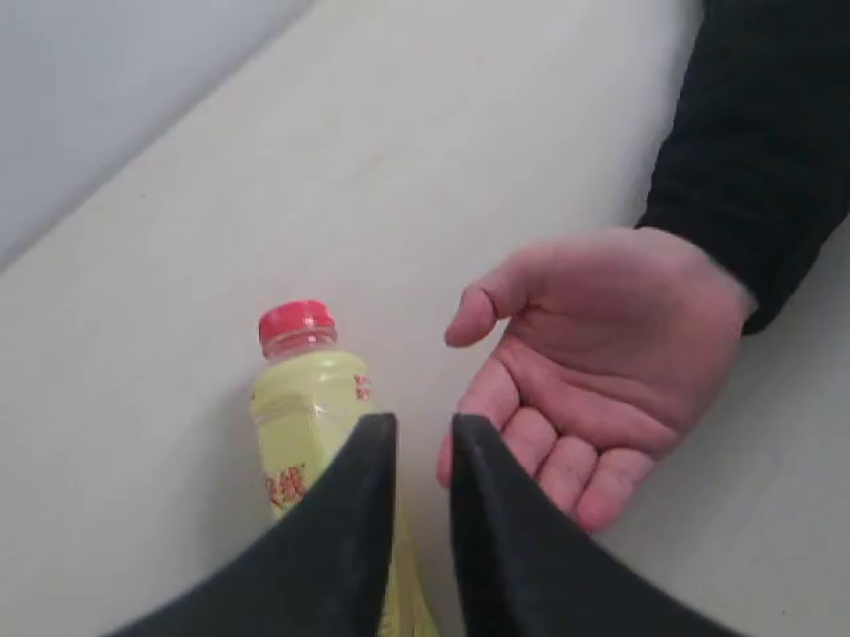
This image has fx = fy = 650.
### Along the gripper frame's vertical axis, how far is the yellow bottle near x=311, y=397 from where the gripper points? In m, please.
0.084 metres down.

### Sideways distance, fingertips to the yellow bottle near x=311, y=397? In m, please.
0.054 metres to the left.

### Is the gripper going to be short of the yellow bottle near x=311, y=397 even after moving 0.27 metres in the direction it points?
No.

